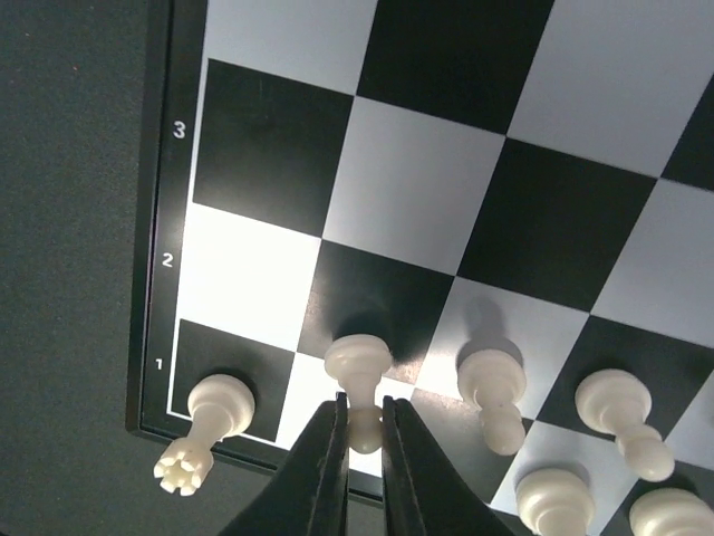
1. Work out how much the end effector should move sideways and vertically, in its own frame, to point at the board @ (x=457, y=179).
Right 1.9 centimetres, up 4.9 centimetres
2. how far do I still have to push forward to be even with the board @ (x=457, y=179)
2.0 centimetres
